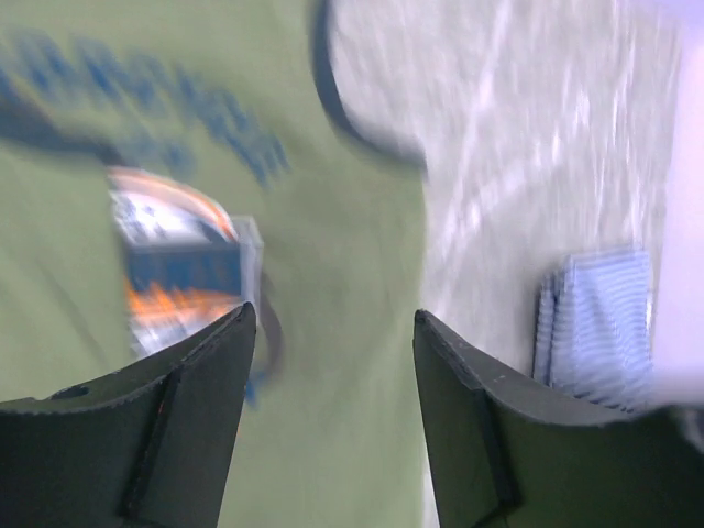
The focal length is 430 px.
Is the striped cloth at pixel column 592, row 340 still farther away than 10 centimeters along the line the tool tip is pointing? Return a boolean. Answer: True
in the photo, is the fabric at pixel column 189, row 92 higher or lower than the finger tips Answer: In the photo, the fabric at pixel column 189, row 92 appears higher than the finger tips.
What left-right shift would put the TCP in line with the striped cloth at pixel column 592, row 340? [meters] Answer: 0.277 meters right or so.
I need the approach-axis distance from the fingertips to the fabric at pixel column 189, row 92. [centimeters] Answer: Approximately 17.8 centimeters.
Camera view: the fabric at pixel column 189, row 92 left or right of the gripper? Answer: Left, judging by the image.
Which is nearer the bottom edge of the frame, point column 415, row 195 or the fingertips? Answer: The fingertips are nearer the bottom of the frame than point column 415, row 195.
